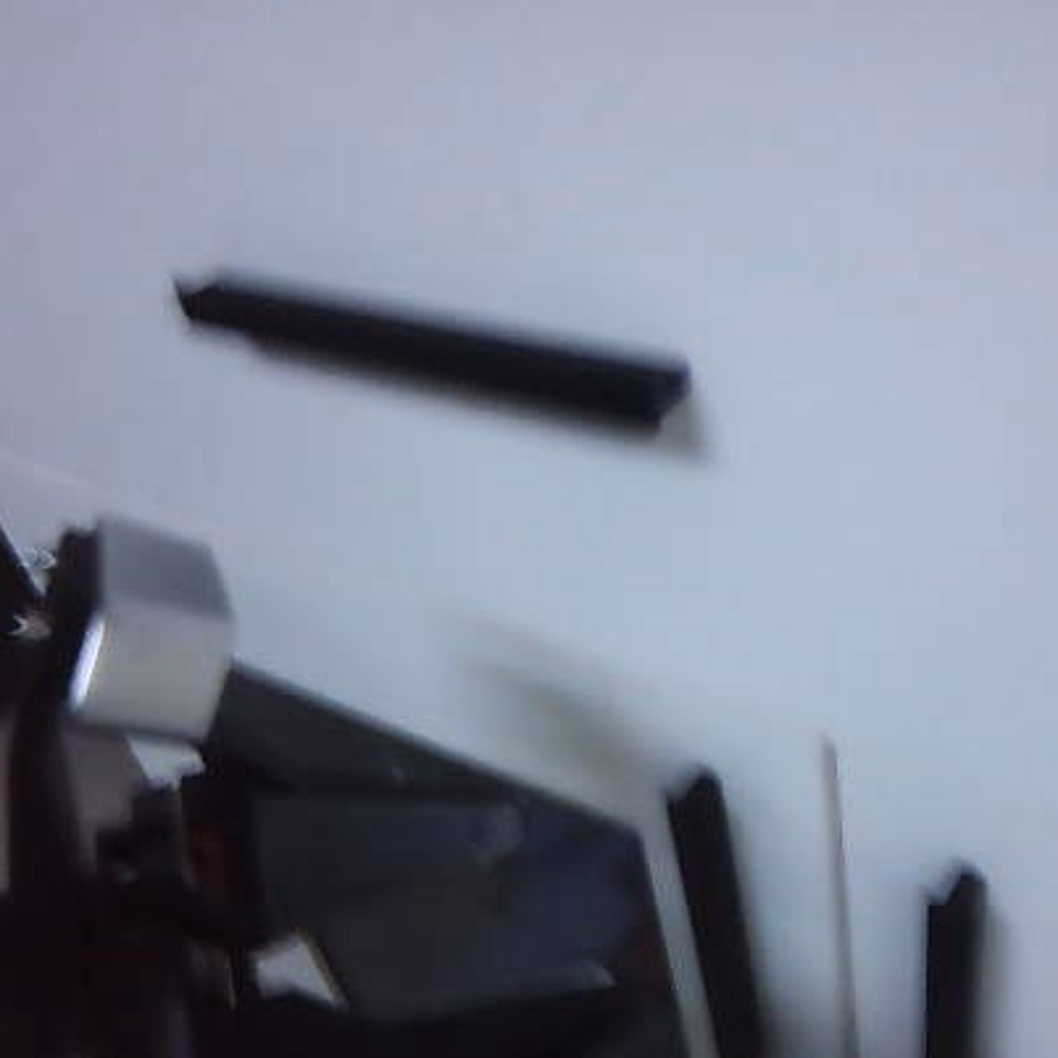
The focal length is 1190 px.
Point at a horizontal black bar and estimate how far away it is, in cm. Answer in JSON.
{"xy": [627, 393], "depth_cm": 23.7}
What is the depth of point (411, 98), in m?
0.238
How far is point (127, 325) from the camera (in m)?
0.349
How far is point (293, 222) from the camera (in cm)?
28.0
